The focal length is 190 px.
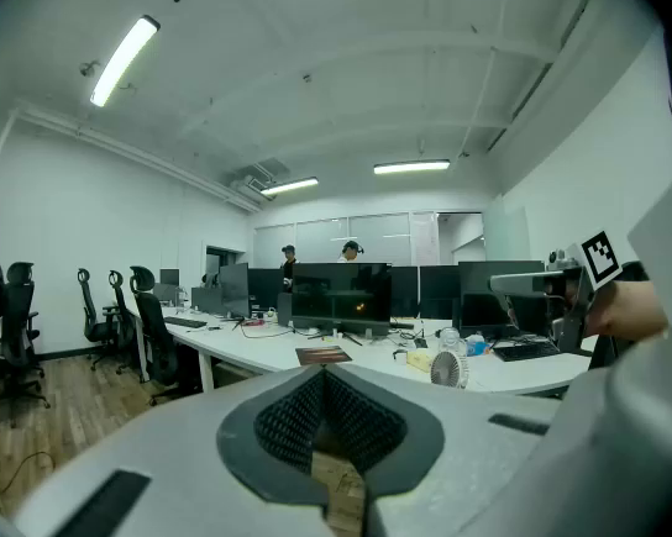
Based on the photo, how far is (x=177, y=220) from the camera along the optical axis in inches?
102.44

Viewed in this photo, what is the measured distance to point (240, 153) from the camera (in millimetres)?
2944

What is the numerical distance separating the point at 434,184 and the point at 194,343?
13.832 ft

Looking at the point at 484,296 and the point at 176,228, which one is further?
the point at 176,228

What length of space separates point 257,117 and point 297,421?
11.673ft

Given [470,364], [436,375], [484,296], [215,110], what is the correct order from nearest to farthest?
1. [436,375]
2. [470,364]
3. [484,296]
4. [215,110]

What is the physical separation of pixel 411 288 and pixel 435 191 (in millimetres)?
2894

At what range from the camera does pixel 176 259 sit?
8.521 feet

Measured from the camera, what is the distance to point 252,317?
1.480m

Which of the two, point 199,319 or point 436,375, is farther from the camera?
point 199,319

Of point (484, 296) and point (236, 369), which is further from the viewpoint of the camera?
point (236, 369)

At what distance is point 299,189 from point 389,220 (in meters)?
2.175

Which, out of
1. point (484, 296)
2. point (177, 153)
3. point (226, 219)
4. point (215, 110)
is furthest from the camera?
point (226, 219)

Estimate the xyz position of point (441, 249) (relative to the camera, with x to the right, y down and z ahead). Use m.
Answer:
(1.990, -0.352, 3.303)

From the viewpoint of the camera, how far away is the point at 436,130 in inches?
106.00

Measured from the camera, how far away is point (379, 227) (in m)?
3.580

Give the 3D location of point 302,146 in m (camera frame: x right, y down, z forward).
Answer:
(-0.582, -2.240, 3.022)

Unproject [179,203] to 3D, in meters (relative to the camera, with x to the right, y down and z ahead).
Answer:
(-2.798, -1.219, 2.623)

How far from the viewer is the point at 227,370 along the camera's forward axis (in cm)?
182.1

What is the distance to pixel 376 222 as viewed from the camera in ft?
11.831

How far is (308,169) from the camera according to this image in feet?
13.366

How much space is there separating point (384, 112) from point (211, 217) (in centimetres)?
382.0

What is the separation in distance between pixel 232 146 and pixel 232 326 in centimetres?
320.1
